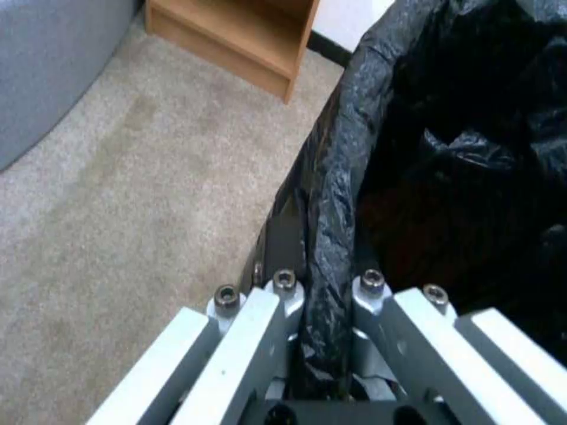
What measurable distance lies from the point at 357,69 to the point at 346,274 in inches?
2.67

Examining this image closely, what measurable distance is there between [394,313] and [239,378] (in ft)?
0.148

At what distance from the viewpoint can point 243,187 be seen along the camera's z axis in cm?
58.1

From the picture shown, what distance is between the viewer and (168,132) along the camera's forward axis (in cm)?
58.7

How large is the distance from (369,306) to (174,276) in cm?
40.3

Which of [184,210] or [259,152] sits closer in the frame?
[184,210]

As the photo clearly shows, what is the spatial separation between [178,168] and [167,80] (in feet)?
0.709

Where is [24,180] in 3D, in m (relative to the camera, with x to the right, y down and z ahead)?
(-0.390, -0.035, 0.431)

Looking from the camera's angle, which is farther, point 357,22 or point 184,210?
point 357,22

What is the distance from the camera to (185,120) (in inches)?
24.48

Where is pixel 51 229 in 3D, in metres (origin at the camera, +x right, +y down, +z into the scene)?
(-0.332, 0.020, 0.410)

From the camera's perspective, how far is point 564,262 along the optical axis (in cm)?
18.5

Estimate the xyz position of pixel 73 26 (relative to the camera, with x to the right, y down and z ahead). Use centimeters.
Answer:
(-35.4, -23.6, 48.3)

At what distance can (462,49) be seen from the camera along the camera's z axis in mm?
153

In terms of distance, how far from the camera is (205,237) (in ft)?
1.620

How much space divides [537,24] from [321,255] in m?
0.151

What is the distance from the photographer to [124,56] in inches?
25.94

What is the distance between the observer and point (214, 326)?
0.278 ft

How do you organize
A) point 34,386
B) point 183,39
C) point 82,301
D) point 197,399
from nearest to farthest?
1. point 197,399
2. point 34,386
3. point 82,301
4. point 183,39

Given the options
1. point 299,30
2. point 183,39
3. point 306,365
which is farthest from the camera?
point 299,30

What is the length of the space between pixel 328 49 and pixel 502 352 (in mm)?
1040

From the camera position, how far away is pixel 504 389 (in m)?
0.058

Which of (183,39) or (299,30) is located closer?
(183,39)
